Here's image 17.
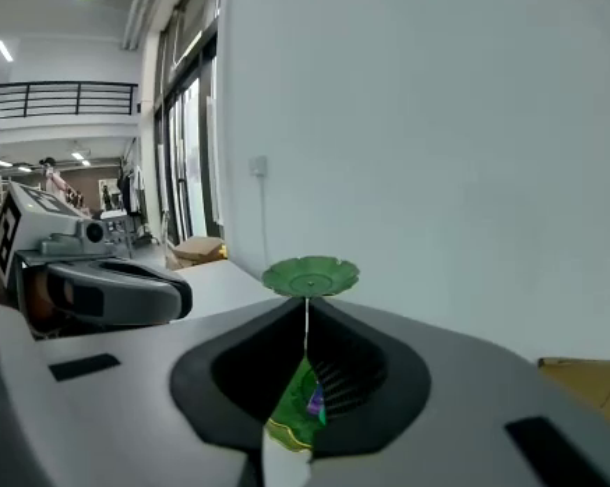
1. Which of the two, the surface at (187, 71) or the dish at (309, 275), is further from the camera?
the surface at (187, 71)
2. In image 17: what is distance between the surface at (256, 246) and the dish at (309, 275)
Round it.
0.7 metres
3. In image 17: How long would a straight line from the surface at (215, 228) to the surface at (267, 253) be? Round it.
1.3 metres
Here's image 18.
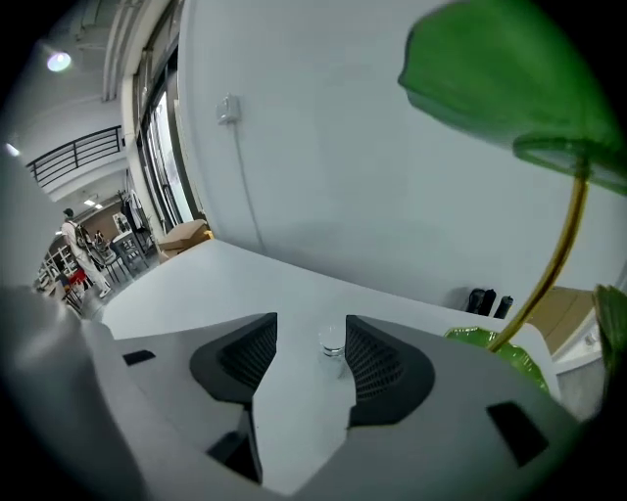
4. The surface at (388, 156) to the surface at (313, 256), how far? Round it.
0.4 metres
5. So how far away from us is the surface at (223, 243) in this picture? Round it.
0.6 metres
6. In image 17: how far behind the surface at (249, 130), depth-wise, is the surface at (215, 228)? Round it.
1.2 metres
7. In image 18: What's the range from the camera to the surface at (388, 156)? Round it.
0.3 metres
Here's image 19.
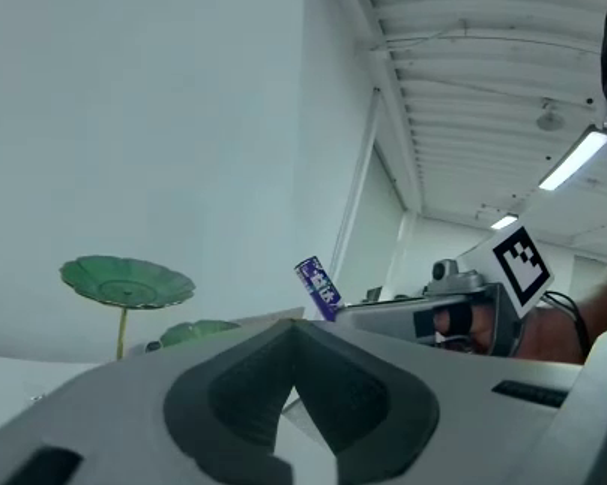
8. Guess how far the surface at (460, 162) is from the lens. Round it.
2.6 metres
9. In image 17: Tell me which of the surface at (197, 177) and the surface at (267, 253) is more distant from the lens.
the surface at (197, 177)
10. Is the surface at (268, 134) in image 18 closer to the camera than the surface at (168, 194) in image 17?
yes
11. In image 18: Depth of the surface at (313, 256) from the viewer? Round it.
0.5 metres
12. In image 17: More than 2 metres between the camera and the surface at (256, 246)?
no
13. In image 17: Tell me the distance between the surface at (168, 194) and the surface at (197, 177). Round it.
1.3 metres
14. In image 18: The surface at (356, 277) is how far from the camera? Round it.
0.5 metres
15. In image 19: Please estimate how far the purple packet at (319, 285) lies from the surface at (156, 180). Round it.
0.5 metres
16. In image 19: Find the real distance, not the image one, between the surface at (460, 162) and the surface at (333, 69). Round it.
2.5 metres
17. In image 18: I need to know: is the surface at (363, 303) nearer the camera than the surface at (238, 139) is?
yes
